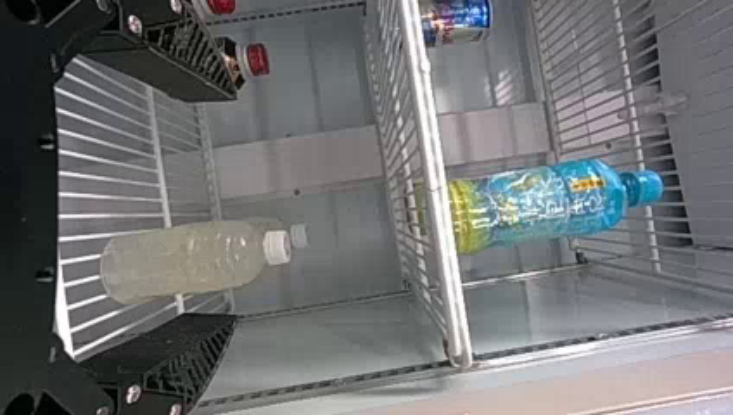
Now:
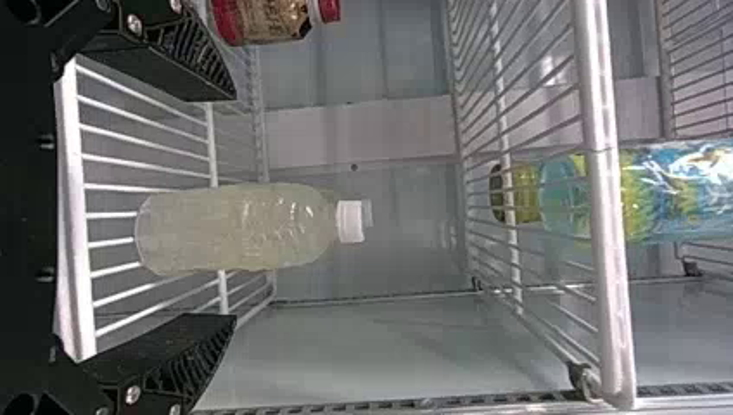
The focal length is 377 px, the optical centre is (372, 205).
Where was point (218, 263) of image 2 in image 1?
[171, 290]
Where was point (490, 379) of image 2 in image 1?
[393, 360]
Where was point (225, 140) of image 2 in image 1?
[176, 181]
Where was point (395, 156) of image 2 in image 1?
[331, 181]
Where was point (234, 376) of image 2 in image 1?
hidden
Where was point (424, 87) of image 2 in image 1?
[353, 118]
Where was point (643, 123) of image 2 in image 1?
[536, 140]
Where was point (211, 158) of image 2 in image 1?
[163, 199]
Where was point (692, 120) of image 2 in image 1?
[570, 136]
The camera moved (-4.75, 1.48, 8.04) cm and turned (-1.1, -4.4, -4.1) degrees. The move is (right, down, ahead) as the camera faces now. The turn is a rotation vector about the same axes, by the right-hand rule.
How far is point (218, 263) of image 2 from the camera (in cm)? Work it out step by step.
In image 1: (171, 290)
Lens distortion: small
With the camera's turn undone = (171, 290) rotated by (1.1, 4.4, 4.1) degrees = (202, 266)
Disparity in x = 202 − 218 = -16 px
Pixels from centre = 202 − 372 = -170 px
Depth = (focal length × move right − pixels from centre × move ahead) ÷ disparity = (377 × (-4.75) − (-170) × 8.04) ÷ (-16) = (-1790.75 − (-1366.8)) ÷ (-16) = -423.95 ÷ (-16) = 26.5 cm
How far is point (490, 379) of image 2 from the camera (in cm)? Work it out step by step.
In image 1: (393, 360)
Lens distortion: small
With the camera's turn undone = (393, 360) rotated by (1.1, 4.4, 4.1) degrees = (411, 355)
Disparity in x = 411 − 490 = -79 px
Pixels from centre = 411 − 372 = 39 px
Depth = (focal length × move right − pixels from centre × move ahead) ÷ disparity = (377 × (-4.75) − 39 × 8.04) ÷ (-79) = (-1790.75 − 313.56) ÷ (-79) = -2104.31 ÷ (-79) = 26.6 cm
